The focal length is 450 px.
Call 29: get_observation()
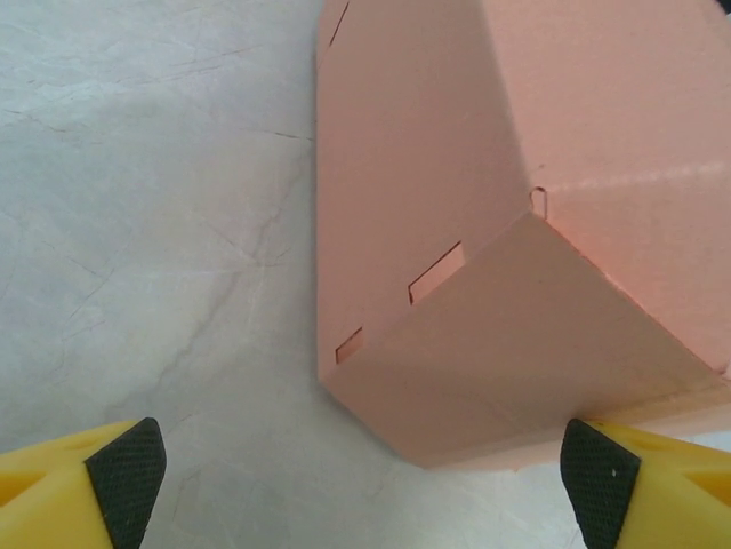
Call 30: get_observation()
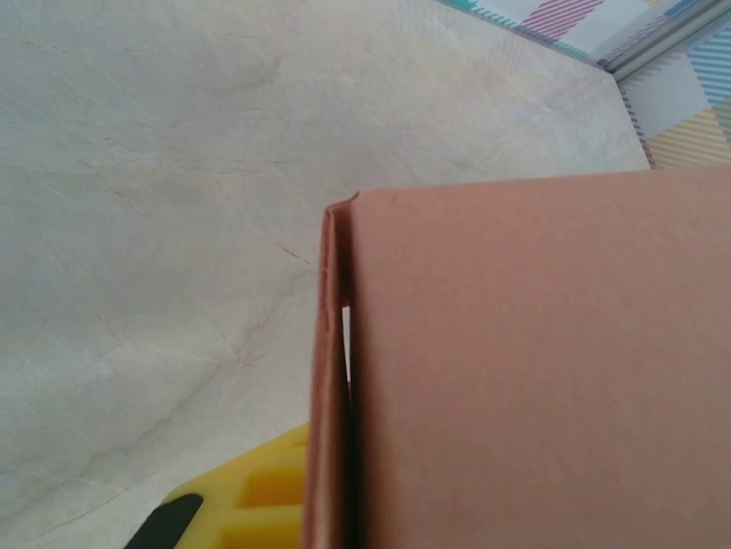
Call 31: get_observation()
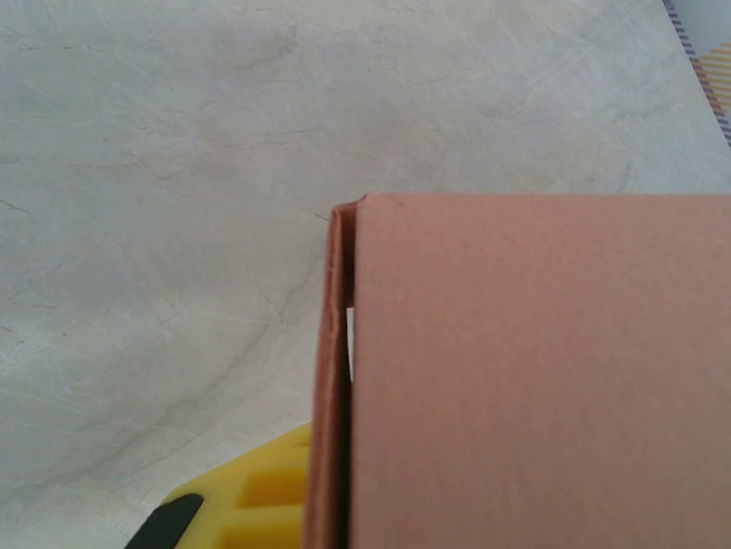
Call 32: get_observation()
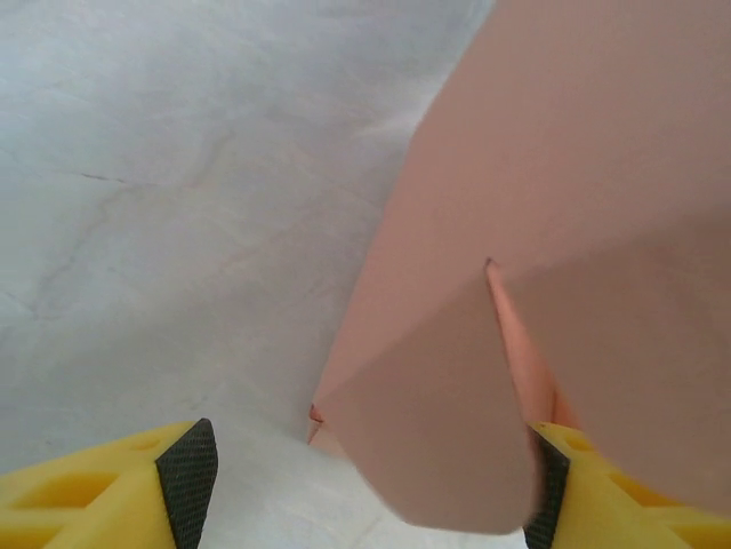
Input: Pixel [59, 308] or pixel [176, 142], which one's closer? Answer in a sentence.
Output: It looks like pixel [59, 308] is nearer.
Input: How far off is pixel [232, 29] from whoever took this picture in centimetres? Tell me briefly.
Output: Estimated at 26.5 cm.
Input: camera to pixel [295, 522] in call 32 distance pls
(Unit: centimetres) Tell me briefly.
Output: Close to 16.7 cm.
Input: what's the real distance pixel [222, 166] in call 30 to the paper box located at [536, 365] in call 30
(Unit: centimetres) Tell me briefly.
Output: Approximately 22.9 cm.
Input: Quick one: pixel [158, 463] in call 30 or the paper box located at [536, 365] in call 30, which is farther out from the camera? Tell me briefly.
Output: Looks like pixel [158, 463] in call 30.
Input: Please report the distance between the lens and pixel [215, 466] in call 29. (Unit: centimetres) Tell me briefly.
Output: Roughly 13.8 cm from the viewpoint.
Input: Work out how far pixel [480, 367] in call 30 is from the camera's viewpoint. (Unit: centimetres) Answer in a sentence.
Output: That's 5.5 cm.
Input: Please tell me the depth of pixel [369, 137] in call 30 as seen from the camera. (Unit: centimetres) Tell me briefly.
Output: About 32.3 cm from the camera.
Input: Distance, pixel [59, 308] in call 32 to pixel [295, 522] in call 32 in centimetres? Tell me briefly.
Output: approx 12.5 cm
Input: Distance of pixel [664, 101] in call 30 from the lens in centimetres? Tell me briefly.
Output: 66.3 cm from the camera.
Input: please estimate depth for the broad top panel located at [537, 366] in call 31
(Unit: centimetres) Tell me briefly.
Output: Somewhere near 5.5 cm.
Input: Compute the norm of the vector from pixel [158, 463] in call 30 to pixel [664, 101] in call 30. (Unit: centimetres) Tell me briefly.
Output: Close to 79.6 cm.
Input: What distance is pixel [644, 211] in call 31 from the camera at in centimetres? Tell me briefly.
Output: About 6.7 cm from the camera.
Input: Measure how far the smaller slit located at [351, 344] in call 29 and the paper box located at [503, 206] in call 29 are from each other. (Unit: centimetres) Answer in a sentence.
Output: It's about 5.7 cm.
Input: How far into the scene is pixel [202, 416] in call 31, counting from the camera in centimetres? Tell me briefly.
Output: Around 21.2 cm.
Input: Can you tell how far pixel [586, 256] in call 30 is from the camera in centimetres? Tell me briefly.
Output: 6.5 cm, roughly.
